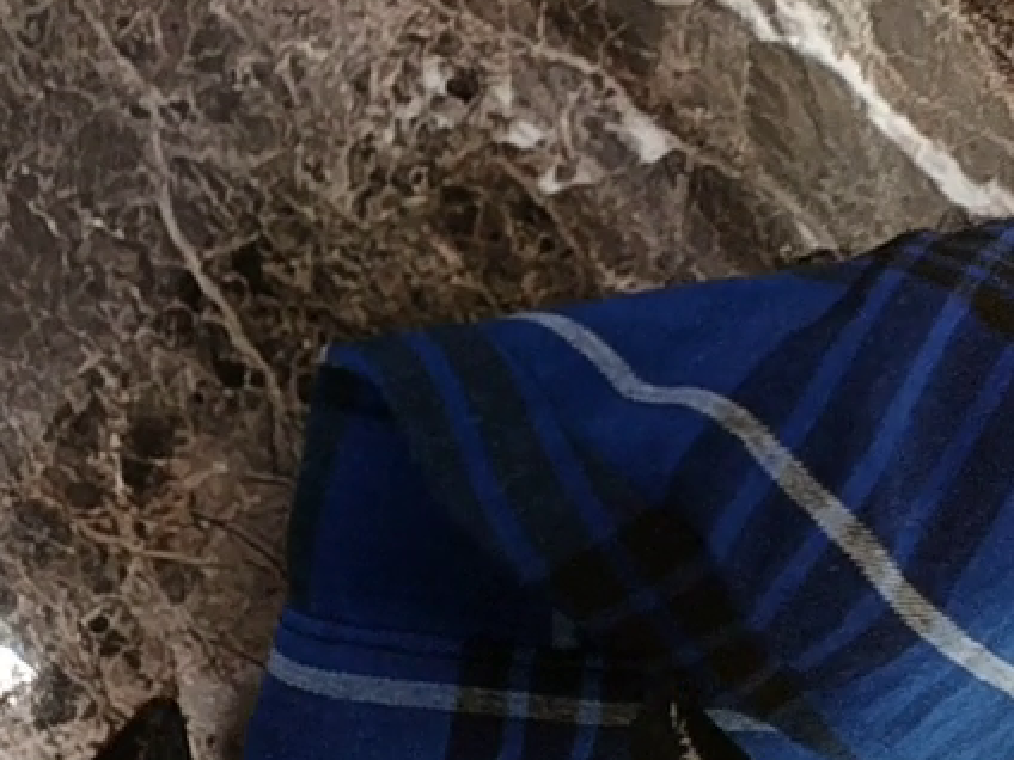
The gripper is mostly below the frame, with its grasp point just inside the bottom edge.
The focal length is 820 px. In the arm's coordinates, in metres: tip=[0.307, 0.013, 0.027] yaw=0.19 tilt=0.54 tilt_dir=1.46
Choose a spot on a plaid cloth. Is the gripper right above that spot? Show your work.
Plaid cloth: at (854, 503)
Where the gripper would land: (413, 734)
Offset right in the picture ≈ 0.044 m
Offset up in the picture ≈ 0.030 m
Picture right, in the arm's axes = (cos(yaw), sin(yaw)) = (cos(0.19), sin(0.19)) = (0.982, 0.189)
Picture up, in the arm's axes = (-sin(yaw), cos(yaw)) = (-0.189, 0.982)
Move = offset right × picture right + offset up × picture up = 0.044 × (0.982, 0.189) + 0.030 × (-0.189, 0.982) = (0.038, 0.038) m
New position = tip + move = (0.307, 0.013) + (0.038, 0.038) = (0.345, 0.051) m
Distance to move = √(0.038² + 0.038²) = 0.054 m
Lined up (within 0.02 m)? 0.054 ≥ 0.02, so no
